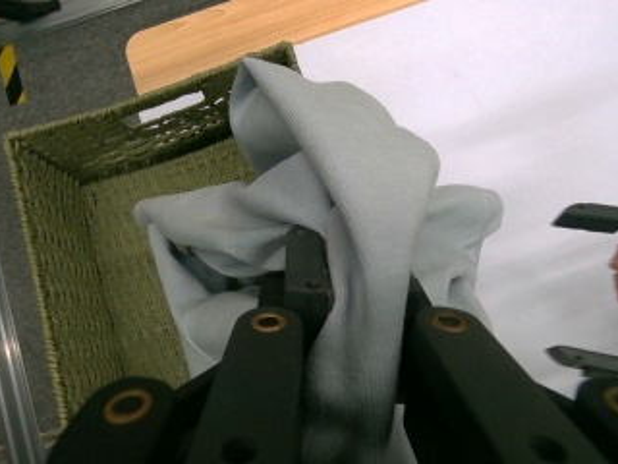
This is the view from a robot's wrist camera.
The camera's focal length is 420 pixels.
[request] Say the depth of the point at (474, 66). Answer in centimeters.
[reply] It's 47.1 cm away.
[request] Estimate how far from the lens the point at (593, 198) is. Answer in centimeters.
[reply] That's 44.9 cm.
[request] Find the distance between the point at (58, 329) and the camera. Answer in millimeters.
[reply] Somewhere near 330 mm.
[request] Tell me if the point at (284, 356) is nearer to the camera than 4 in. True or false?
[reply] True
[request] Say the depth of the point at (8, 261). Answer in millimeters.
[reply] 1106 mm from the camera.
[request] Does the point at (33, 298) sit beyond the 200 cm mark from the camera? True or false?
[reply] False
